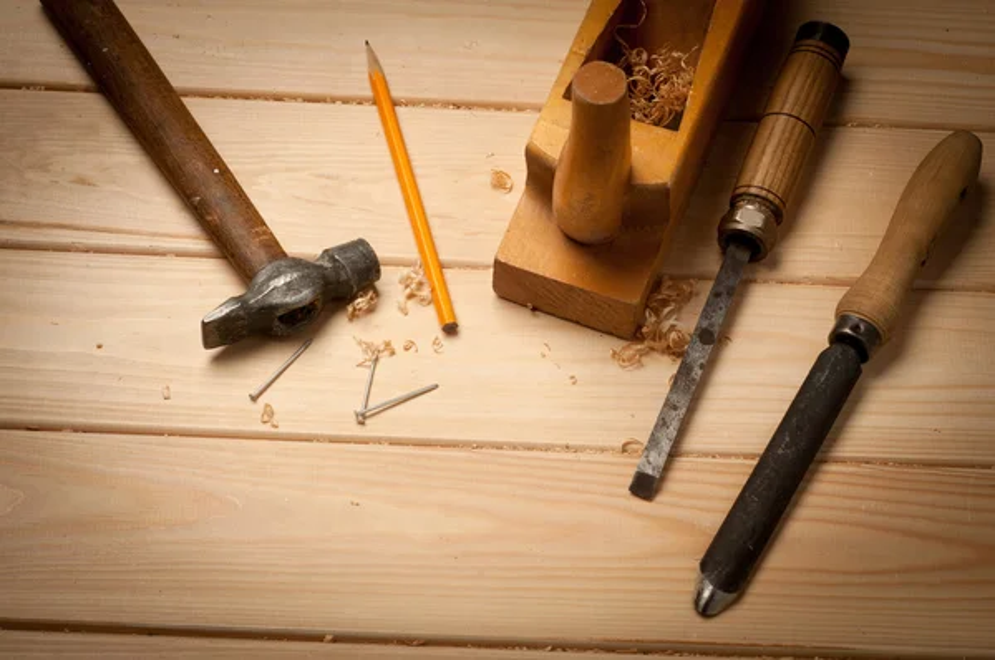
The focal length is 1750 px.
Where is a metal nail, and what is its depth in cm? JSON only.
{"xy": [392, 403], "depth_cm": 95.5}
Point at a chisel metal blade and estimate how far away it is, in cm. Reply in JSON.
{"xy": [689, 372], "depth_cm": 94.4}
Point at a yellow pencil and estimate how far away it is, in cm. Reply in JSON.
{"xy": [410, 191], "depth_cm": 101.1}
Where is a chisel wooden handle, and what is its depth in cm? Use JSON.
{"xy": [785, 136], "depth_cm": 96.8}
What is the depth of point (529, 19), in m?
1.086
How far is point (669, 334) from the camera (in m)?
0.974
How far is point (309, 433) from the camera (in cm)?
94.8
